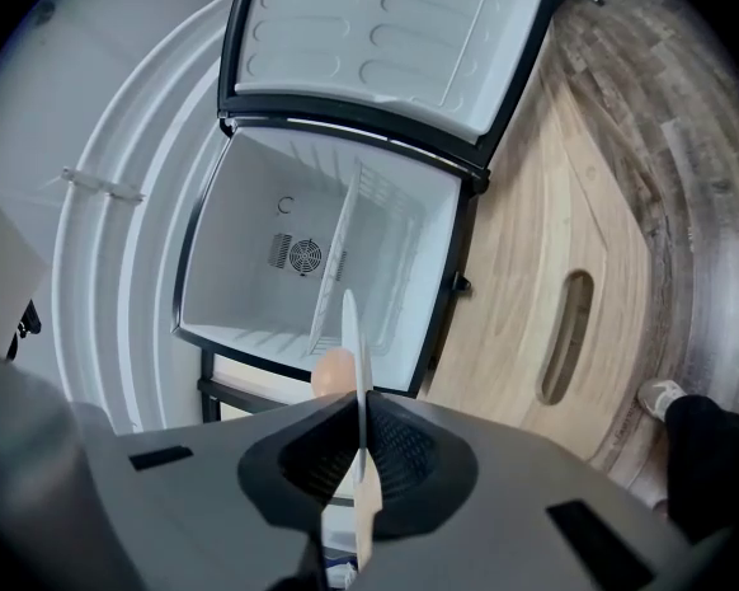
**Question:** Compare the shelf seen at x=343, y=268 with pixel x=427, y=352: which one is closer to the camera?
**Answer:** pixel x=427, y=352

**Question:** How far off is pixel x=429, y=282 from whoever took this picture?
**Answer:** 311 mm

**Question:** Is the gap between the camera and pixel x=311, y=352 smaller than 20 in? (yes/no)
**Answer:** yes

